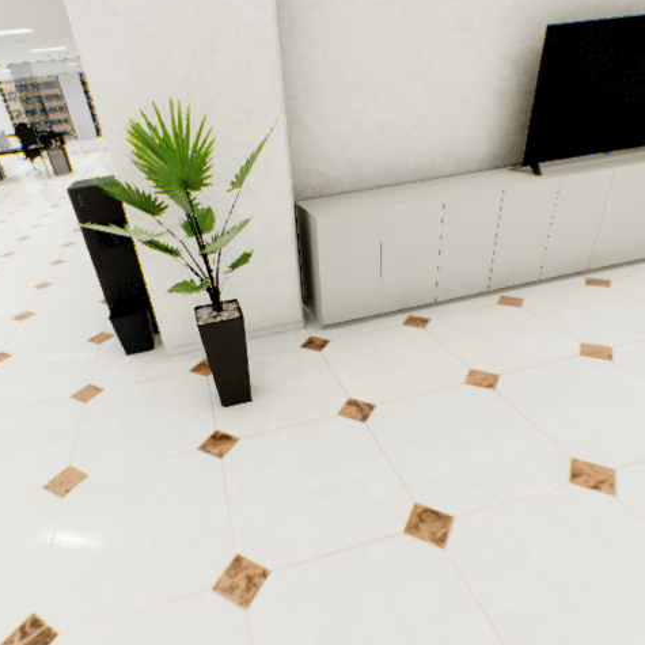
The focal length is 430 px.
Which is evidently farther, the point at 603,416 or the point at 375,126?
the point at 375,126

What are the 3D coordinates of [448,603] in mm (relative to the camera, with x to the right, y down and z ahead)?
(418, 944, 1431)

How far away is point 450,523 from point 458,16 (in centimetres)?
305

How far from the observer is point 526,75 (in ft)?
10.9

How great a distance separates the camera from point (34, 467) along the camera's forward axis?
2.04 m

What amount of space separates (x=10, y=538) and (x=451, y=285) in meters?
3.01

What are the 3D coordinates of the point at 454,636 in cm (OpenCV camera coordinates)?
(41, 99, 134)

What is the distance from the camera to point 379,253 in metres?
2.98

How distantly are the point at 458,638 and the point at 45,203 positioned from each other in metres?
9.70

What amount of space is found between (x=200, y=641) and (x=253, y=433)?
39.0 inches

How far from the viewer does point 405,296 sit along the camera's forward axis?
3202 millimetres

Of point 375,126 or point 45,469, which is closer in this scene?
point 45,469

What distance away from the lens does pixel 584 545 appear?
161cm

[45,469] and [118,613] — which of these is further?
[45,469]

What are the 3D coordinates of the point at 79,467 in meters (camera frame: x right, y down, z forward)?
(-1.22, 0.73, 2.03)

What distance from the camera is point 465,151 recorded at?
11.3ft

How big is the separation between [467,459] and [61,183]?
37.7 feet

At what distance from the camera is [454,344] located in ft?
9.42

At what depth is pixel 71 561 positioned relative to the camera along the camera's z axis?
1586 millimetres

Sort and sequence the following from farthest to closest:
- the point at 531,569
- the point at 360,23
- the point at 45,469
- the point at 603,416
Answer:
the point at 360,23 > the point at 603,416 > the point at 45,469 > the point at 531,569

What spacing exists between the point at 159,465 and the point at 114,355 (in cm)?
127

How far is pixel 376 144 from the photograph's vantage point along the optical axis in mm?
3193

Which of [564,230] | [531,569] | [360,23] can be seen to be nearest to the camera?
[531,569]
